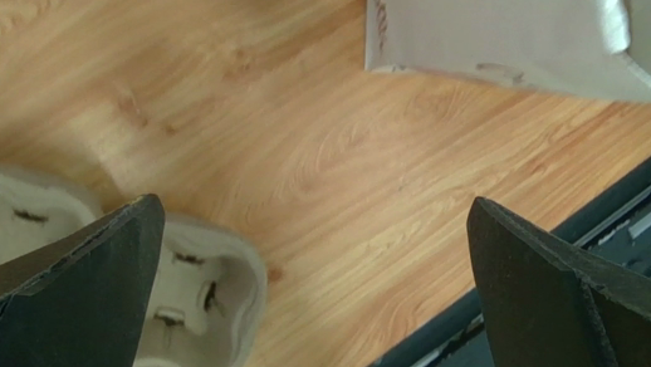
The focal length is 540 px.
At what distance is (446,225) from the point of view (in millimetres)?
482

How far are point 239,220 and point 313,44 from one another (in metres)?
0.152

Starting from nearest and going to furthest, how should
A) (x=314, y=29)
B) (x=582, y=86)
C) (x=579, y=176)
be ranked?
(x=582, y=86), (x=314, y=29), (x=579, y=176)

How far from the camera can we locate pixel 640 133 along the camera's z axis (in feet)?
1.725

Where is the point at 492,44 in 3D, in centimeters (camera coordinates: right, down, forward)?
(8.1, -6.8, 26.2)

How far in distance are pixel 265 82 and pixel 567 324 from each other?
0.355m

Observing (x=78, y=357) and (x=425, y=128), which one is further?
(x=425, y=128)

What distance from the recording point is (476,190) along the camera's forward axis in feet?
1.592

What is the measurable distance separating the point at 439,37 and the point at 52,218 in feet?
0.852

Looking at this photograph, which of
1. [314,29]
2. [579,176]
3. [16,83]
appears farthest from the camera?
[579,176]

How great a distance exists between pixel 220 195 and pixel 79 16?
16.6 centimetres

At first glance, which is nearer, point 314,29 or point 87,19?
point 87,19

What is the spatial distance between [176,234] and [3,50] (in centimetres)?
18.2

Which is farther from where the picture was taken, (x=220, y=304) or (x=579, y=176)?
(x=579, y=176)

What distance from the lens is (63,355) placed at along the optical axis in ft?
0.307

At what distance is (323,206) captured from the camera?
449 mm

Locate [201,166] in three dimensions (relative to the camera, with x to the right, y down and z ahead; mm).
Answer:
(-95, -13, 417)

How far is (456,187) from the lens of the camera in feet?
1.574

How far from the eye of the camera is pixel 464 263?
0.492 metres

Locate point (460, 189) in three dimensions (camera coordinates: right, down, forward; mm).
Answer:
(119, 4, 481)

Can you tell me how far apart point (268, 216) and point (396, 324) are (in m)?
0.151

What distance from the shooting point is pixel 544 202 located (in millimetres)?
507

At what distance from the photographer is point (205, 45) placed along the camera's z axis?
404 millimetres
